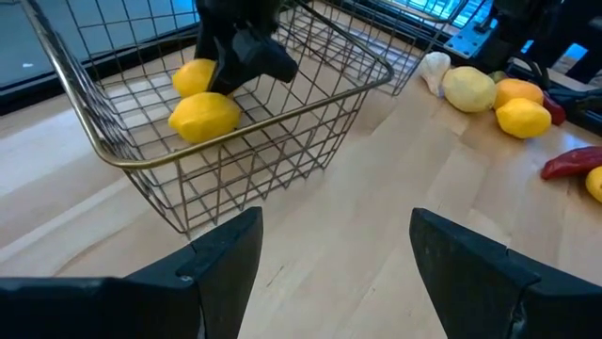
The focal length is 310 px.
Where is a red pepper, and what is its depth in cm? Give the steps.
Pixel: (579, 160)
Edge pixels: (569, 150), (573, 175)
Span in the image = √((573 − 569)² + (175 − 150)²) = 25 px
Actual span ≈ 3.2 cm
Depth = focal length × actual span / span in the image = 310 × 3.2 / 25 = 39.7 cm
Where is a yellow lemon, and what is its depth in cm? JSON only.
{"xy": [191, 79], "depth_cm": 32.7}
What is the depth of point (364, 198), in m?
0.316
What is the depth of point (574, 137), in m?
0.458
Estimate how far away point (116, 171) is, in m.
0.288
